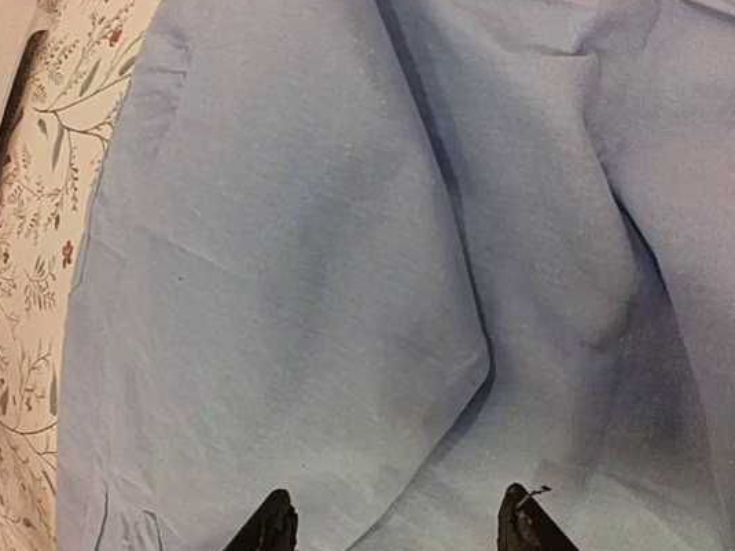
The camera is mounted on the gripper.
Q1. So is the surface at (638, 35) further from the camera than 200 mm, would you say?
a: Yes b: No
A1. b

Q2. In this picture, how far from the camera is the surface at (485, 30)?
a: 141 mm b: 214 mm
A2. a

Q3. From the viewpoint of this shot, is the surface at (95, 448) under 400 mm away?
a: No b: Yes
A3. b

